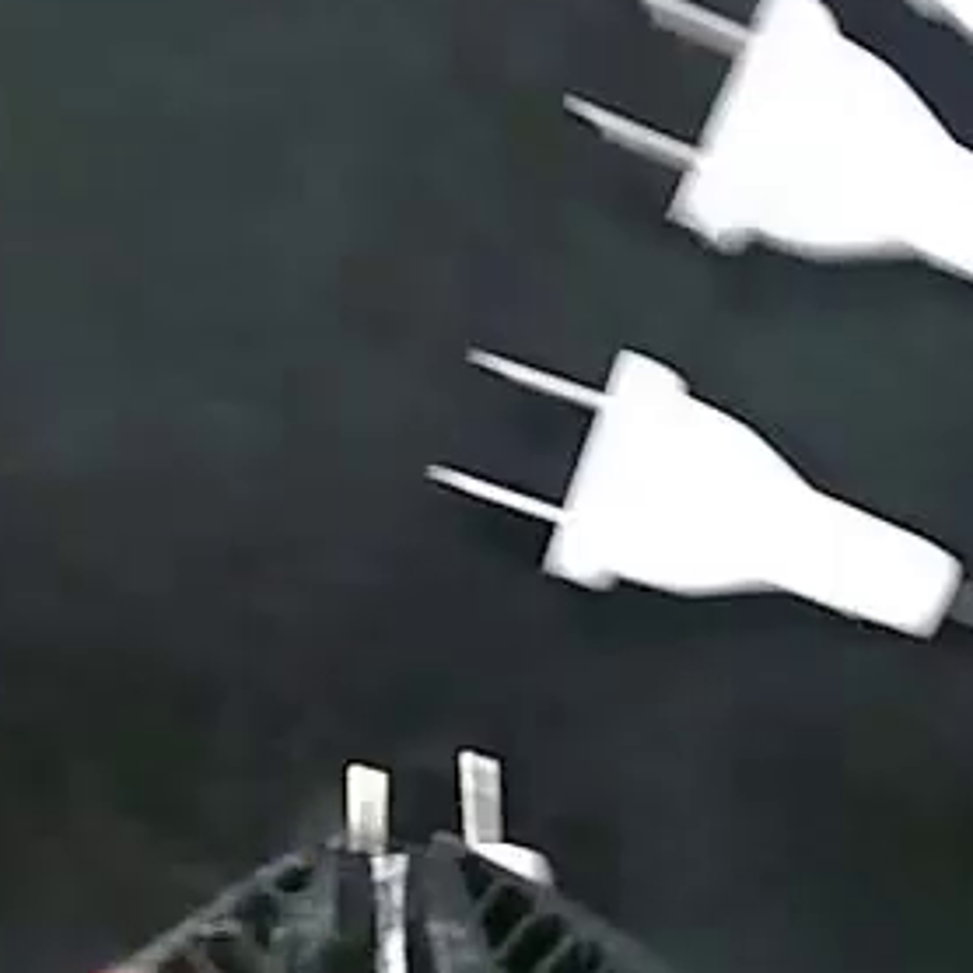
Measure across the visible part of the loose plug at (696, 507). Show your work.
Actual size ≈ 2.0 cm
Edge pixels: (644, 587), (748, 429)
Size in pixels = √((748 - 644)² + (587 - 429)²) = 189 px
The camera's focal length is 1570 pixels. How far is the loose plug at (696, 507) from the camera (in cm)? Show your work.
Depth = focal length · actual size / size in pixels = 1570 · 2.0 / 189 = 16.6 cm
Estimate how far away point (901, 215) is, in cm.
16.5
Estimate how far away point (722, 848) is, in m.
0.170
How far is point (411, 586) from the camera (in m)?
0.170
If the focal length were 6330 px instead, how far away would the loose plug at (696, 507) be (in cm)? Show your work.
Depth = focal length · actual size / size in pixels = 6330 · 2.0 / 189 = 67.0 cm
